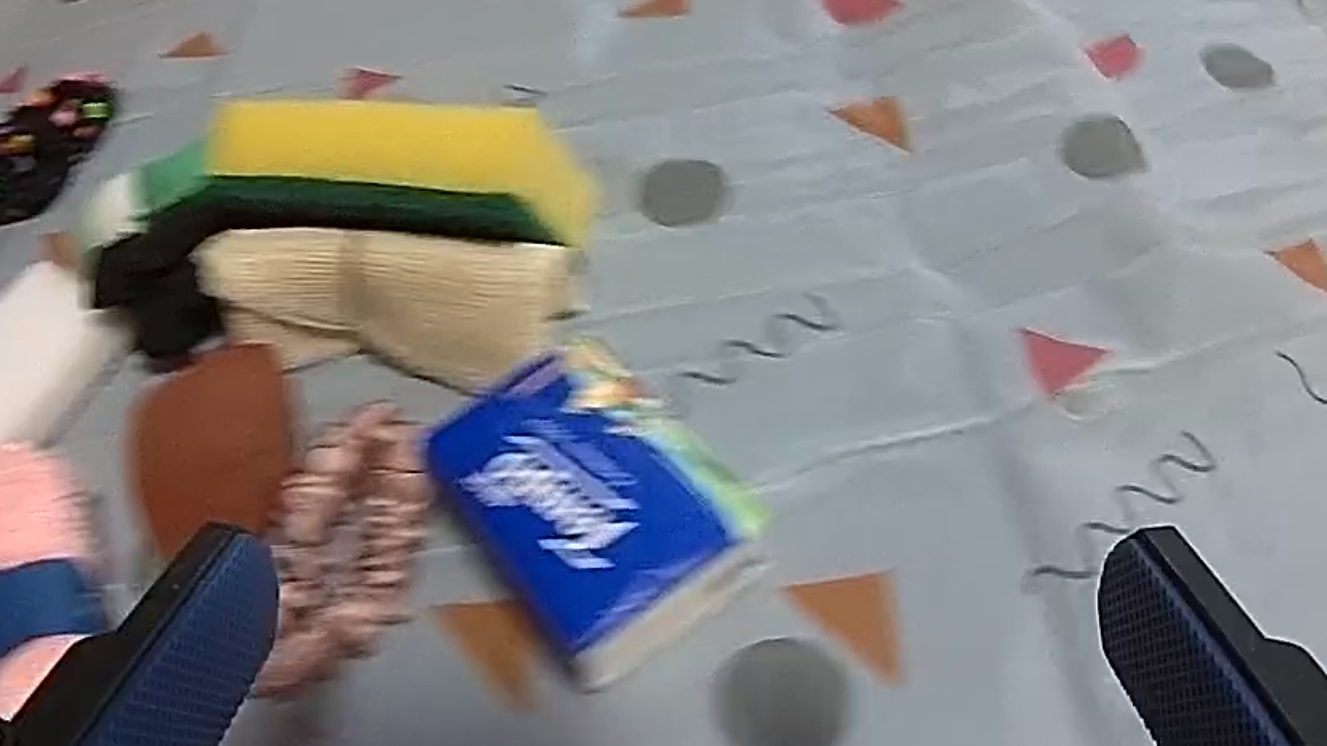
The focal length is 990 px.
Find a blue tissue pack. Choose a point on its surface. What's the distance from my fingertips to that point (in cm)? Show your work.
Where the fingertips would meet: at (694, 513), depth ≈ 12.9 cm
Blue tissue pack: at (599, 507), depth ≈ 21.3 cm
Forward = object depth − fingertip depth = 21.3 − 12.9 = 8.4 cm
Right of the fingertips ≈ -2.0 cm
Down from the fingertips ≈ 2.2 cm
Straight-line distance = √(forward² + right² + down²) = √(8.4² + (-2.0)² + 2.2²) = 8.9 cm
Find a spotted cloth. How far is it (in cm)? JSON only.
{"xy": [1063, 174], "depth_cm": 30.3}
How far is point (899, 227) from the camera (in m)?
0.301
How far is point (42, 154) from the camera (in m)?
0.340
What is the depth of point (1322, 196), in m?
0.293
